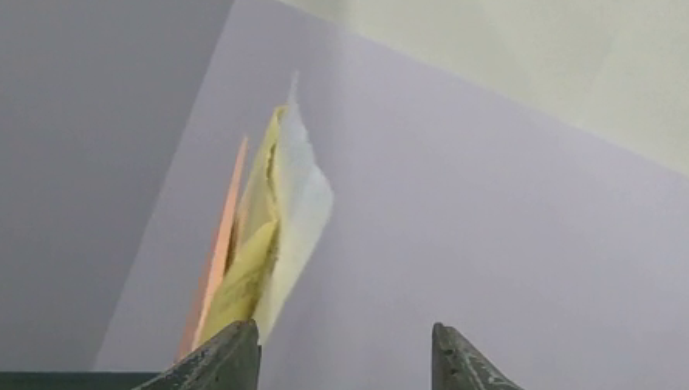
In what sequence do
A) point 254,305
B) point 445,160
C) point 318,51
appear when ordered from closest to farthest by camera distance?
point 254,305, point 445,160, point 318,51

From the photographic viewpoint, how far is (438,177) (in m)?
0.935

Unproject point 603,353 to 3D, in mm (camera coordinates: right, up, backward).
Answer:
(339, -208, -846)

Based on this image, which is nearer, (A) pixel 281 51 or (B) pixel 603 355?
(B) pixel 603 355

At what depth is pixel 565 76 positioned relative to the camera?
2.968 ft

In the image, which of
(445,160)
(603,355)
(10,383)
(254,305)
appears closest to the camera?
(254,305)

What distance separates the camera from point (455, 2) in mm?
952

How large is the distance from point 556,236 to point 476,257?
0.111 m

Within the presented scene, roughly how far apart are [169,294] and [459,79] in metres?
0.554

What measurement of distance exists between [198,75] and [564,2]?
54.3 cm

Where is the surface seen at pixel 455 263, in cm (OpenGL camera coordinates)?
(15.5, -9.6, -91.7)

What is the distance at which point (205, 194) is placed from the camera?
1051 millimetres

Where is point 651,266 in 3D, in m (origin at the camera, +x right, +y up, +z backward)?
(0.395, -0.093, -0.839)

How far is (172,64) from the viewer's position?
99.7 centimetres

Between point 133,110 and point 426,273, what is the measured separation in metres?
0.472

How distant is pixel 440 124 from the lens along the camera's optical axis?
0.940m

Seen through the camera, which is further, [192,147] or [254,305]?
[192,147]

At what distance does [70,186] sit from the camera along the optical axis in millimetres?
922

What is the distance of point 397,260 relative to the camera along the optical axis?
945mm

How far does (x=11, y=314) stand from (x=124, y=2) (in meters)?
0.445

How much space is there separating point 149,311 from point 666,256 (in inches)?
30.39

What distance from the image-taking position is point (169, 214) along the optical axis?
3.513 feet
